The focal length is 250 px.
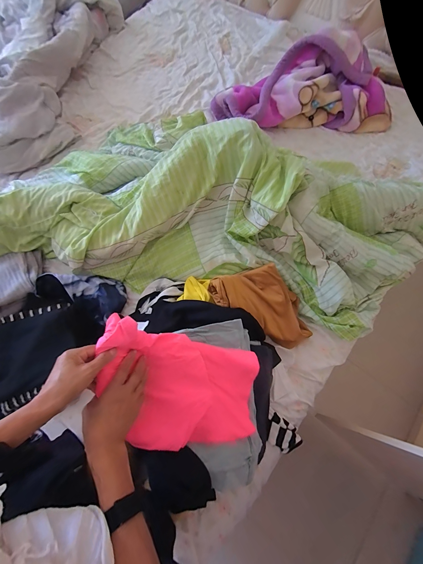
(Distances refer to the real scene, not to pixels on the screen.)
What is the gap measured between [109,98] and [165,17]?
2.123 feet

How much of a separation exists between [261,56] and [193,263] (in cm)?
116.5

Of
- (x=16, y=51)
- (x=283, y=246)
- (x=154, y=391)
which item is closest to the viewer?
(x=154, y=391)

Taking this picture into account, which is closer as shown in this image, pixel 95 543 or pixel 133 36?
pixel 95 543

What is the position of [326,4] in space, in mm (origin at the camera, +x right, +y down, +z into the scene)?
(545, -1318, 1174)

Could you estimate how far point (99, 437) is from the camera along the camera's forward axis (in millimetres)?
340

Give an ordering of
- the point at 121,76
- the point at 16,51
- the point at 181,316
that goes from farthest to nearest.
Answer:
the point at 121,76, the point at 16,51, the point at 181,316

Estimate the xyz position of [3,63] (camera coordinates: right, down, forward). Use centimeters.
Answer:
(-78.7, -82.5, 93.4)

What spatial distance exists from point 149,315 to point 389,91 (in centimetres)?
141.1

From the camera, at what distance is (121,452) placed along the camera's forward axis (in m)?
0.345

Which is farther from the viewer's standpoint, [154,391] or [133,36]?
[133,36]

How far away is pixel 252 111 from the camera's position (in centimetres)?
98.1

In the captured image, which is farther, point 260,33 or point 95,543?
point 260,33

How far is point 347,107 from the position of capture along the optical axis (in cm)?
98.9

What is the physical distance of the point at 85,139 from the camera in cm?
100.8

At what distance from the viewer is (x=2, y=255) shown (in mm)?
800

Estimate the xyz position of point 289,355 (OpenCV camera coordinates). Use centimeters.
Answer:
(21.9, 20.7, 69.4)

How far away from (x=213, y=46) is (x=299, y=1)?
18.47 inches

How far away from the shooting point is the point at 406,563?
0.835m

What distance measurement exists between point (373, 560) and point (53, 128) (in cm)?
198.7

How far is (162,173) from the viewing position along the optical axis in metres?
0.709

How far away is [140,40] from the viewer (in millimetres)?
1230

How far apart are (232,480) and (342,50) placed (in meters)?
1.443
